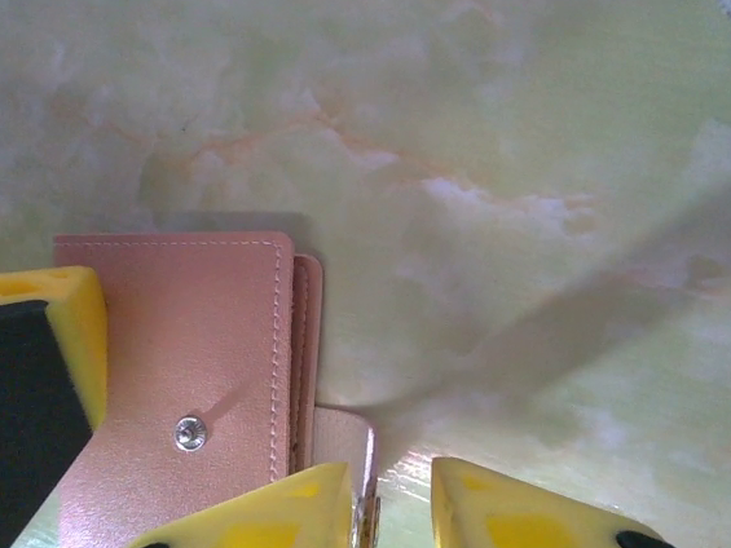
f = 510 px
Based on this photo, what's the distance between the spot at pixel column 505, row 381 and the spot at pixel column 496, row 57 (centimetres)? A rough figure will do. About 8 cm
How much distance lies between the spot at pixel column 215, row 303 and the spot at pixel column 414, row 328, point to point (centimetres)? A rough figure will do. About 5 cm
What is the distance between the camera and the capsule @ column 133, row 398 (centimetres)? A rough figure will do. I can't find the capsule in this picture.
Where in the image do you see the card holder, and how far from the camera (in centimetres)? column 184, row 352, 14 cm
